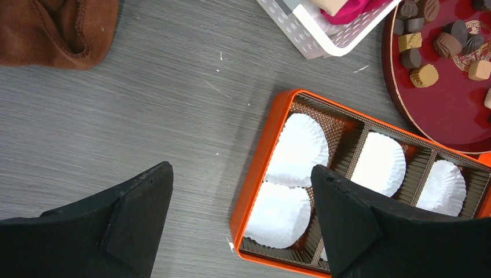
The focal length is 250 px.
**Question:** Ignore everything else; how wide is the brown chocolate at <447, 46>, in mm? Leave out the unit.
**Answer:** 33

